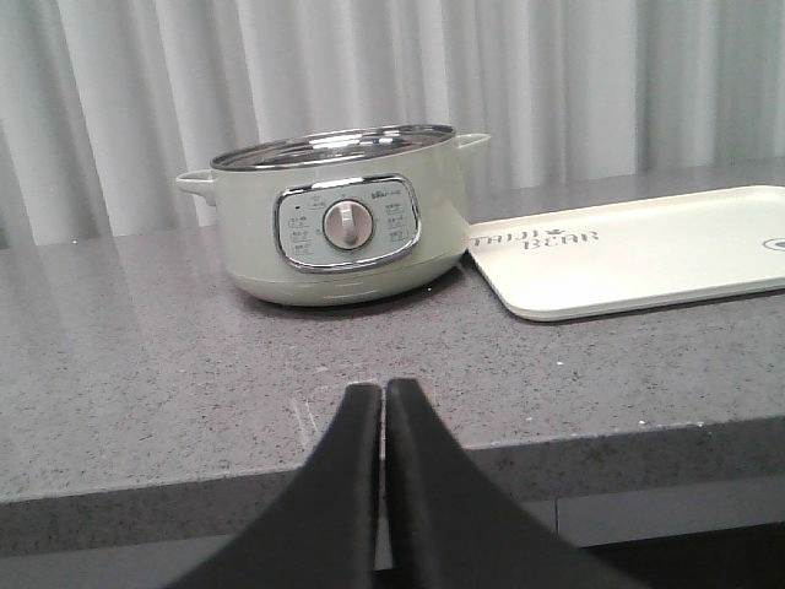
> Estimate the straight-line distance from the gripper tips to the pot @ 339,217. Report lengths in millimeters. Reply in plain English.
The distance separating the pot @ 339,217 from the fingertips is 361 mm.
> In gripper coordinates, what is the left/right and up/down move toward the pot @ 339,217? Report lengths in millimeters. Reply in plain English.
The sideways and vertical offset from the gripper's axis to the pot @ 339,217 is 24 mm left and 65 mm down.
